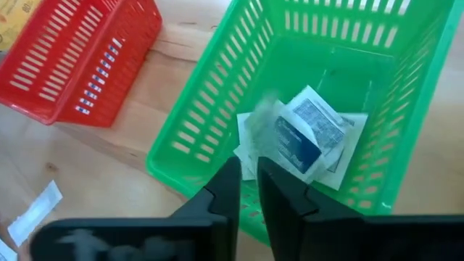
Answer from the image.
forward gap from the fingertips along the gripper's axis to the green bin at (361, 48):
76 millimetres
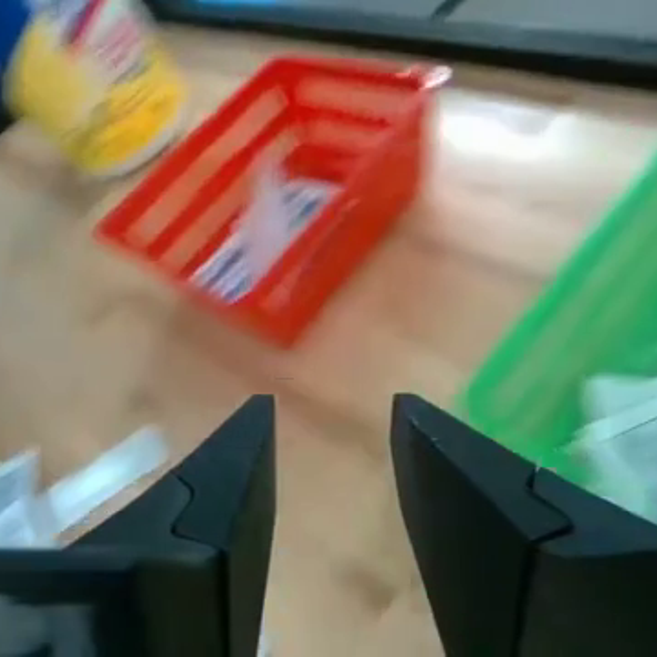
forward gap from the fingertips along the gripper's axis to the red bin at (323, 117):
267 millimetres
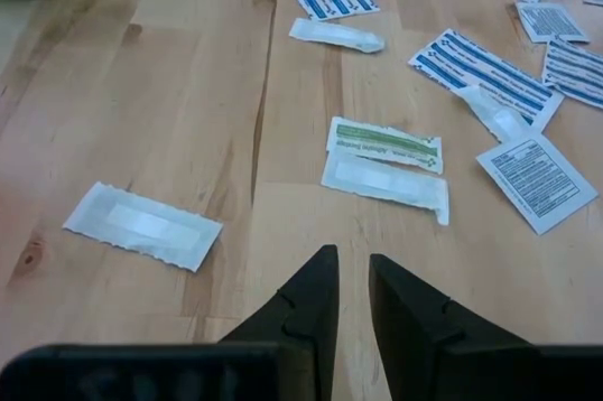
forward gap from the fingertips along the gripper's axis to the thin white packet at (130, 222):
44 millimetres
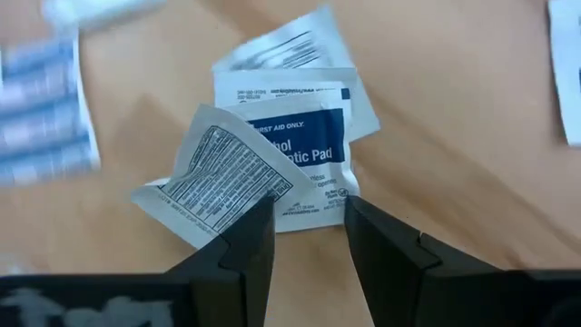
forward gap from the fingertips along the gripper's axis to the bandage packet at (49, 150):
23 millimetres
